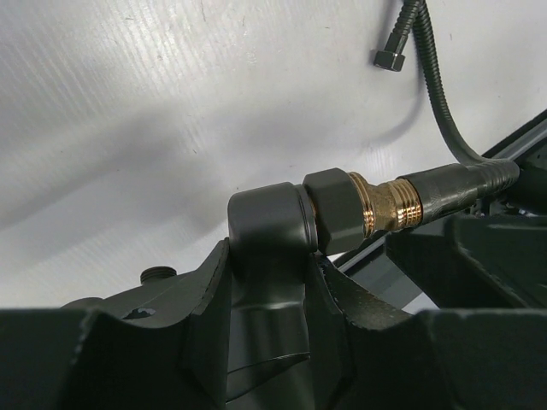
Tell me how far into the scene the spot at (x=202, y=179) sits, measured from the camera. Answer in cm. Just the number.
25.8
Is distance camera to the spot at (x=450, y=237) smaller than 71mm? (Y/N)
N.
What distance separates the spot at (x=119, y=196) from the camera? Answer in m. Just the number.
0.232
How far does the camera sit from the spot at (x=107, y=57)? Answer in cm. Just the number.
19.5
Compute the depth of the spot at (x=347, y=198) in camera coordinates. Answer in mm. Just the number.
118
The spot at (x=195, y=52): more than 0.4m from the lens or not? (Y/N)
N.
